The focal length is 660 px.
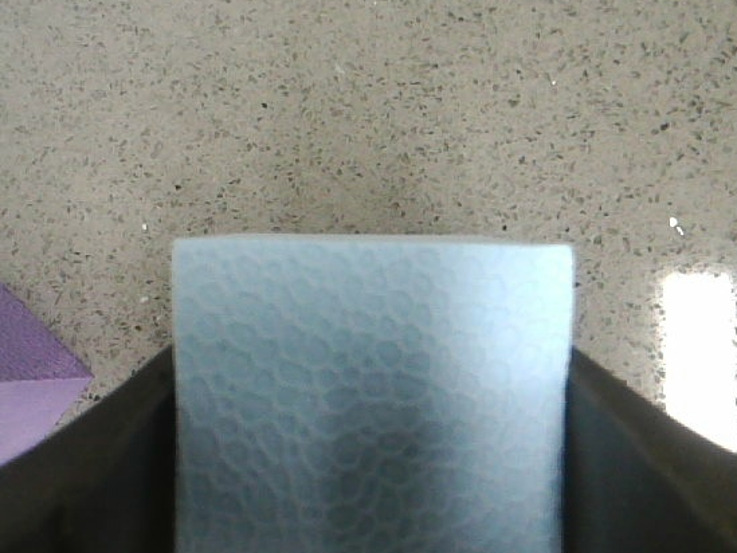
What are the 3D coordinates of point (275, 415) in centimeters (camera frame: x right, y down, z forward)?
(-1.3, 1.9, 9.5)

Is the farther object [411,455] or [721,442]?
[721,442]

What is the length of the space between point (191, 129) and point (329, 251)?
183 millimetres

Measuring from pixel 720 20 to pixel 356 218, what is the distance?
0.142 metres

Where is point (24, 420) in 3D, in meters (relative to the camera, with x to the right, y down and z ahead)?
(-0.118, 0.049, 0.232)

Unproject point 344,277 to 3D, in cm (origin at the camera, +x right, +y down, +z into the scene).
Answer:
(-0.3, 0.0, 9.4)

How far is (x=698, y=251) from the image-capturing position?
0.214 metres

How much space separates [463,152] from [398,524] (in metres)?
0.161

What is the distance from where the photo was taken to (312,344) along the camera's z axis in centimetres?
9.4

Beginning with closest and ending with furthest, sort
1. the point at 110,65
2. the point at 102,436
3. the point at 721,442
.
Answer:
the point at 102,436 < the point at 721,442 < the point at 110,65

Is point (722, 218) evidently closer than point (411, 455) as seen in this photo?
No

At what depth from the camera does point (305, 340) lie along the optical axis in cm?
9.4

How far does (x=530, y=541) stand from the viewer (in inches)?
3.87

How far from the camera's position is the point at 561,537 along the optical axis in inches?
3.97

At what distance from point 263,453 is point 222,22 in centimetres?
21.3

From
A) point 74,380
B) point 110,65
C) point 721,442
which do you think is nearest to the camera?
point 721,442

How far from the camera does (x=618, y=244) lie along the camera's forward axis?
0.219 m

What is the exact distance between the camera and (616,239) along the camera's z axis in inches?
8.64

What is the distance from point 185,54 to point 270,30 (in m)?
0.036

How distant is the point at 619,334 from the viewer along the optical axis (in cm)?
21.6

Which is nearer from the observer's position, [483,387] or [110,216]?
[483,387]

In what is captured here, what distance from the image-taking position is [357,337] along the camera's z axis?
94 mm
